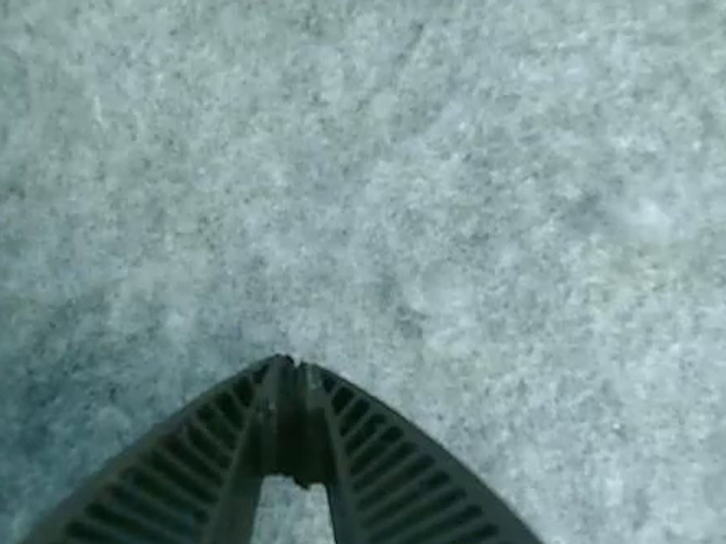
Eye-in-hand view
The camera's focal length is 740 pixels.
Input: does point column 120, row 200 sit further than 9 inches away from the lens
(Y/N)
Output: N.
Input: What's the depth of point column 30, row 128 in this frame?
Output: 5.6 inches.
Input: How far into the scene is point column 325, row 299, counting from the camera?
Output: 5.5 inches.
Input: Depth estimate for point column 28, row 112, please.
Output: 5.6 inches.
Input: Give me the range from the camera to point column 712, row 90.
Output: 5.6 inches.
